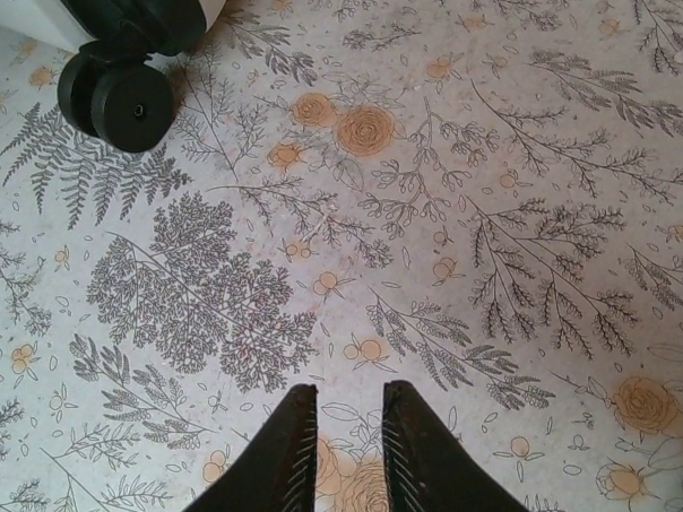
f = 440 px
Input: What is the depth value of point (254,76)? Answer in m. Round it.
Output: 0.32 metres
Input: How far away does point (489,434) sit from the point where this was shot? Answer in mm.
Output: 222 millimetres
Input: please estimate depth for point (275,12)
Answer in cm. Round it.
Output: 33 centimetres
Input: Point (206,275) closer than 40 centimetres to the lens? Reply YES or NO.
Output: YES
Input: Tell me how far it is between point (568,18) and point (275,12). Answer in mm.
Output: 209 millimetres
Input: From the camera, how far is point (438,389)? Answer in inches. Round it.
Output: 9 inches
